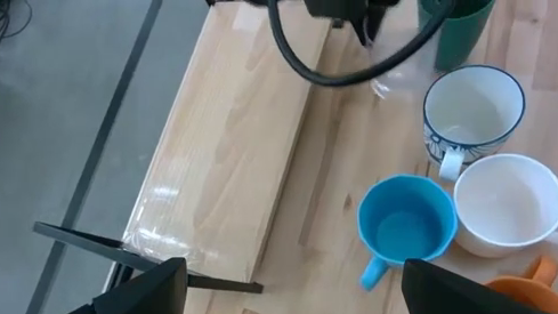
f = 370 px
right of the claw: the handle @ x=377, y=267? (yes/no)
yes
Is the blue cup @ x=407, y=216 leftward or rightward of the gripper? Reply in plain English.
The answer is right.
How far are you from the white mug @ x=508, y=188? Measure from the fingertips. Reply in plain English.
The white mug @ x=508, y=188 is 0.316m away.
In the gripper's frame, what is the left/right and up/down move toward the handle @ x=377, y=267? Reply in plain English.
Go 0.098m right and 0.117m down.
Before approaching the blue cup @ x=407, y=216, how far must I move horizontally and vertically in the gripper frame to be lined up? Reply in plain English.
Move the gripper 0.156m right and 0.097m down.
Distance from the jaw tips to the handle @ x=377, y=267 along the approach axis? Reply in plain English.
Something like 0.215m.
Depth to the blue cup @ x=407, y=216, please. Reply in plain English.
Depth: 0.424m.
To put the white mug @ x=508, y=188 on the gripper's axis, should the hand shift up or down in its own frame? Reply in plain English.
You'd move down.
